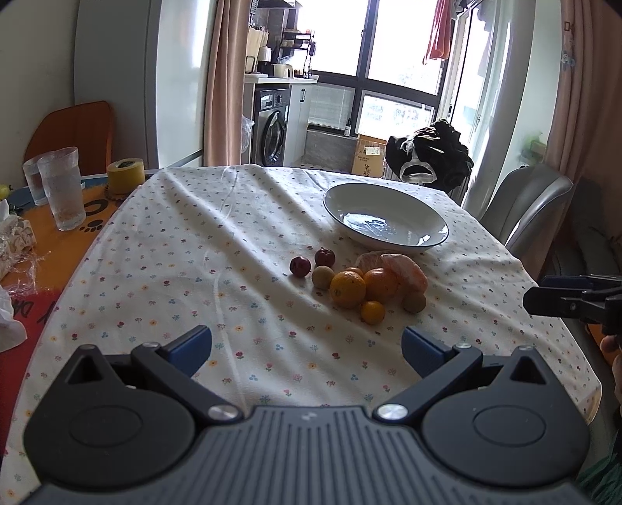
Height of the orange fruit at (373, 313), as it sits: 1.8 cm.
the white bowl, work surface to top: 3.6 cm.
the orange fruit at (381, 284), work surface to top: 3.5 cm.
